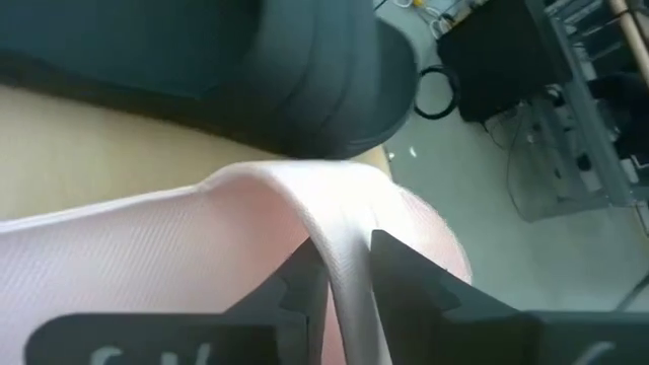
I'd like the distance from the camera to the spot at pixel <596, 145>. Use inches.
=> From where the picture was taken, the spot at pixel <596, 145> is about 77.9 in away.
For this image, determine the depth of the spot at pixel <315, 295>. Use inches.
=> Relative to the camera, the spot at pixel <315, 295> sits at a depth of 2.8 in.
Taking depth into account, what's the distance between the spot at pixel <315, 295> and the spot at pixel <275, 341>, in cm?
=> The distance of the spot at pixel <315, 295> from the spot at pixel <275, 341> is about 3.6 cm.
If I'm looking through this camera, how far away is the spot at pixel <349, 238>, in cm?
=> The spot at pixel <349, 238> is at a depth of 9.8 cm.
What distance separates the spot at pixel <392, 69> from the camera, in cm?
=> The spot at pixel <392, 69> sits 18.7 cm from the camera.
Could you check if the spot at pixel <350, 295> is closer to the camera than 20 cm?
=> yep
